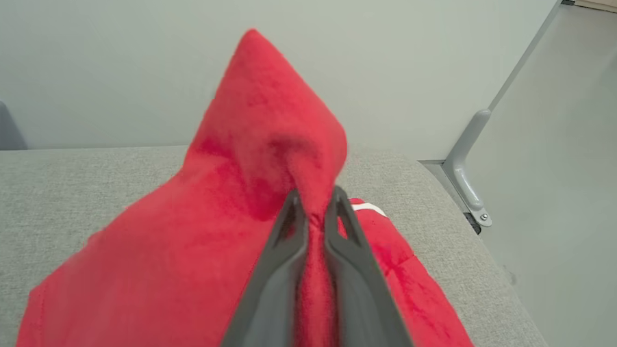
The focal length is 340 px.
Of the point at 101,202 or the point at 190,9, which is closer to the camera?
the point at 101,202

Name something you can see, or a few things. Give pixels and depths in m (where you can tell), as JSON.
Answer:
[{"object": "small white strip", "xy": [369, 206]}, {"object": "pale wall", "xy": [140, 27], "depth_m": 0.485}]

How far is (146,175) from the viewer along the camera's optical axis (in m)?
0.298

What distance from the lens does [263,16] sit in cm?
51.6

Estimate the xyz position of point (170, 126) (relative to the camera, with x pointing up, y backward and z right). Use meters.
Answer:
(0.088, -0.619, -0.257)

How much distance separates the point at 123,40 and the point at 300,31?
27.3 cm

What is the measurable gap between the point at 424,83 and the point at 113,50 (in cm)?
56.7

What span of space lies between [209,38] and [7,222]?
38.2cm

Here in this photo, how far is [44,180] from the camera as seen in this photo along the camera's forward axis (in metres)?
0.273

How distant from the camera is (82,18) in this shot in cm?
45.9

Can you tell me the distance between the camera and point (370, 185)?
0.347m

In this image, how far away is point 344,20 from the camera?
55.1 centimetres

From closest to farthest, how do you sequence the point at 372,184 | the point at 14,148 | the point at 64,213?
the point at 64,213 → the point at 372,184 → the point at 14,148

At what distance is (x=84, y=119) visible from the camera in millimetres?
571

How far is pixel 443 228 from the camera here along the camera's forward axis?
0.327m

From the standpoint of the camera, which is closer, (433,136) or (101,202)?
(101,202)

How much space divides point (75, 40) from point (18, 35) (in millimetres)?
74

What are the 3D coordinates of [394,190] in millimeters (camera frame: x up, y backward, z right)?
(-17, -349, 88)
